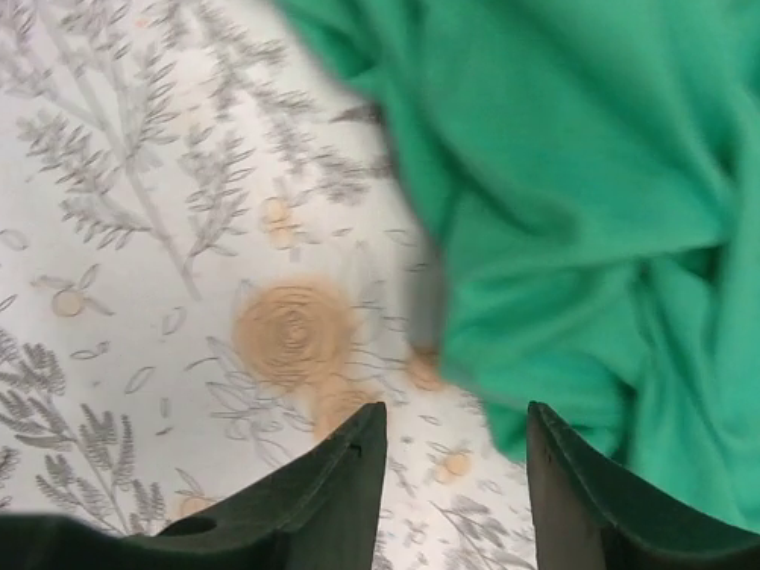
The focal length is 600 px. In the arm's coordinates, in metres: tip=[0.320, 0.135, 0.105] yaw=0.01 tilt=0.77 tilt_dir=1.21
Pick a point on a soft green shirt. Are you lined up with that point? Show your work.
Soft green shirt: pixel (639, 200)
Spot straight below the gripper: (377, 346)
Error right in the image ≈ 0.078 m
Error up in the image ≈ 0.055 m
Image right, in the arm's axes = (cos(yaw), sin(yaw)) = (cos(0.01), sin(0.01)) = (1.000, 0.010)
Image up, in the arm's axes = (-sin(yaw), cos(yaw)) = (-0.010, 1.000)
Move = error right · image right + error up · image up = 0.078 · (1.000, 0.010) + 0.055 · (-0.010, 1.000) = (0.077, 0.056) m
Goal = tip + move = (0.320, 0.135) + (0.077, 0.056) = (0.397, 0.191) m
Length of the move = √(0.077² + 0.056²) = 0.095 m
Lined up (within 0.02 m)? 0.095 ≥ 0.02, so no
